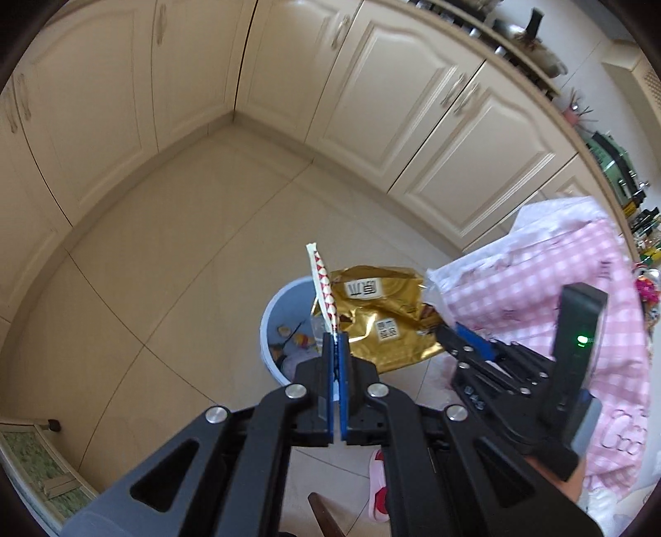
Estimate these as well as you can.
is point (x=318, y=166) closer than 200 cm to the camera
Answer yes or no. yes
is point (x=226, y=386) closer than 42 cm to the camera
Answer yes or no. no
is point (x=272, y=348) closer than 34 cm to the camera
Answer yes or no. no
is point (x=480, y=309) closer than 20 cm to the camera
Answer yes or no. no
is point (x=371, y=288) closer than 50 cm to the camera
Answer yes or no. yes
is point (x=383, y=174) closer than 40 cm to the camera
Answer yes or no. no
